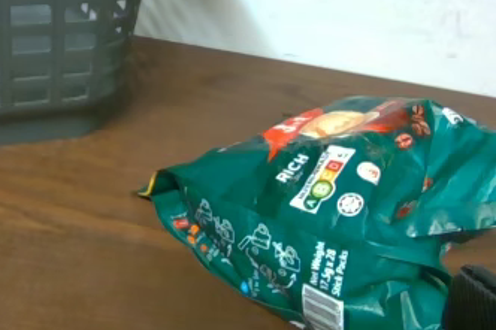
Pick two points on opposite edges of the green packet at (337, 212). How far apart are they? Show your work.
Physical size ≈ 17.0 cm
Opposite edges: (251, 298), (444, 107)
Size in the image = √((444 − 251)² + (298 − 107)²) = 272 px
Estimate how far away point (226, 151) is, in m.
0.32
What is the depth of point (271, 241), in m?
0.26
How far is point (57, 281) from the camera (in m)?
0.29
